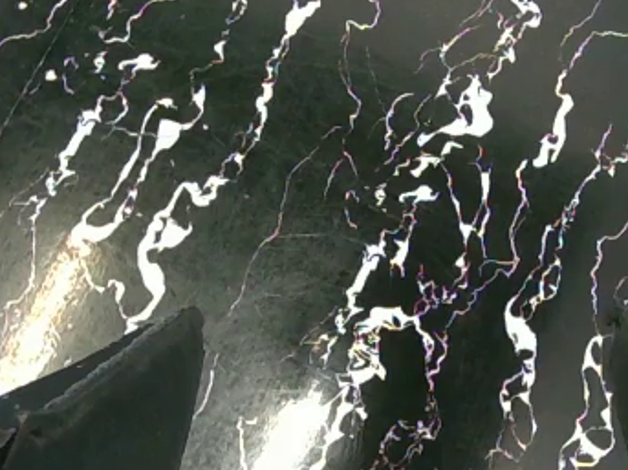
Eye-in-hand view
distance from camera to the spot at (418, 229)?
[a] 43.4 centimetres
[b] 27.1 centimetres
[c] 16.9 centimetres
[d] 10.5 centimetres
a
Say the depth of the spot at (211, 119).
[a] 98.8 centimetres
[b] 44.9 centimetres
b
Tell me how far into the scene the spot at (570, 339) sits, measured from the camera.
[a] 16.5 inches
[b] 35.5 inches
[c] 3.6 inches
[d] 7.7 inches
a
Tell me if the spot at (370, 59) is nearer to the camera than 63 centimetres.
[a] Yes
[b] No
a
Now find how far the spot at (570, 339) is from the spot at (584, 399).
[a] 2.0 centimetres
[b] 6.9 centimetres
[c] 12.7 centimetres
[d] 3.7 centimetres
d
